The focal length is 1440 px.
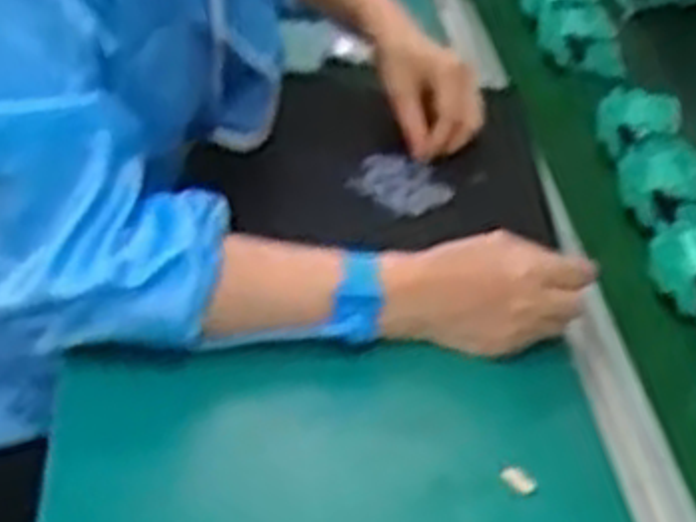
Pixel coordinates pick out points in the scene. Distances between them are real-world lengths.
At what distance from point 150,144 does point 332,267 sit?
5.02 inches

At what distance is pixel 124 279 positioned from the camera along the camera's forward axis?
2.641ft

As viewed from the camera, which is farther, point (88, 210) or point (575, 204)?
point (575, 204)

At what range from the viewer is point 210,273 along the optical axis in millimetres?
842

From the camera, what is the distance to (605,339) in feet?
2.919

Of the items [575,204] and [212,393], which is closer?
[212,393]

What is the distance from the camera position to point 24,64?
0.794 metres

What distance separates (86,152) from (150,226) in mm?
55

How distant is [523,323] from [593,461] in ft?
0.362

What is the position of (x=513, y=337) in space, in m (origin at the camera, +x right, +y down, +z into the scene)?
(0.100, 0.046, 0.865)

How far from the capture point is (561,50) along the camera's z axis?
1.396m

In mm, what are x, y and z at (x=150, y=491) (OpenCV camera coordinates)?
(-102, 120, 768)

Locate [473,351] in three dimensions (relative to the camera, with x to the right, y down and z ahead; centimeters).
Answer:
(7.6, 5.5, 87.0)

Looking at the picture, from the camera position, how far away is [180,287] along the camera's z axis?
821 mm

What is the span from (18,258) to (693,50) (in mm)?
824

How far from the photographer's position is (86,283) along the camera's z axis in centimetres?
80.6

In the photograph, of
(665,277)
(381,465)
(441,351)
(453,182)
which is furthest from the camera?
(453,182)

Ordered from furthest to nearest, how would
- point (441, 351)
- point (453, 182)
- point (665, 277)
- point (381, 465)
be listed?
point (453, 182) → point (665, 277) → point (441, 351) → point (381, 465)

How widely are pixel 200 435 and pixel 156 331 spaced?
0.073 meters

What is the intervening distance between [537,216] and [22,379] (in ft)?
1.289

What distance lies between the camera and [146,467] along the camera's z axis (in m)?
0.774

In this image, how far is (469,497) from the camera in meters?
0.760

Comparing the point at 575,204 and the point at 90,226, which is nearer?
the point at 90,226
